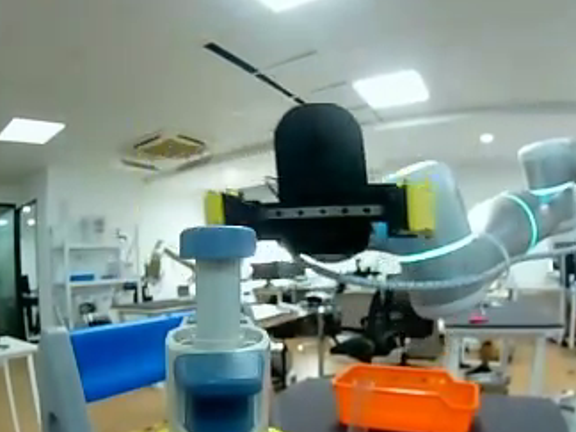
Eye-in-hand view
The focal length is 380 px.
Q: Determine whether the spot at (363, 390) is positioned farther from the camera than the spot at (377, 104). True or false?
A: false
Q: The spot at (32, 264) — depth? Reply in plain English.
A: Maybe 16.3 feet.
Q: Check whether the distance from the camera to the spot at (456, 399) exceeds 0.9 feet. True or false?
A: true
